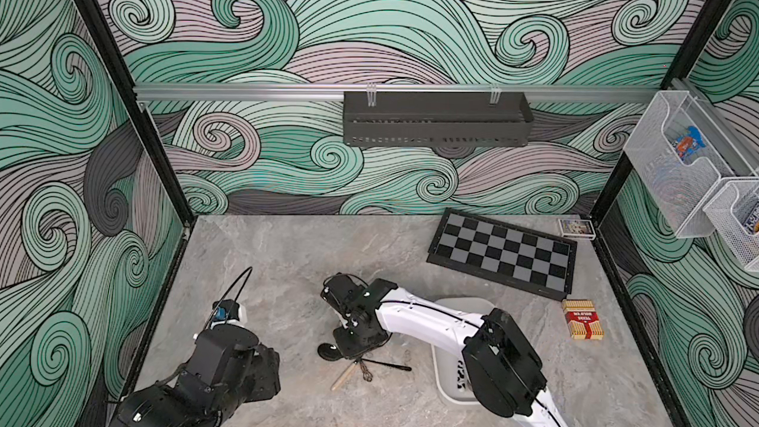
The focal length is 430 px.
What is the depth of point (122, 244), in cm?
97.2
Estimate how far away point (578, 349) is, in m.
0.973
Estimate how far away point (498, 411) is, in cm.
59.6
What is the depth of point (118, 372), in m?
0.949
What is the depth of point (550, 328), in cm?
101.6
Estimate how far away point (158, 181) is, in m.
1.129
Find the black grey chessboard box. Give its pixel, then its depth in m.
(478, 245), 1.120 m
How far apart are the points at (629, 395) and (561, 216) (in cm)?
53.6
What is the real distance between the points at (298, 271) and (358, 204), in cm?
27.4
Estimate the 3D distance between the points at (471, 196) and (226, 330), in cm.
87.8
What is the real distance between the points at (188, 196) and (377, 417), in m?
0.810
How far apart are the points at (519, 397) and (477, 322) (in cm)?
11.5
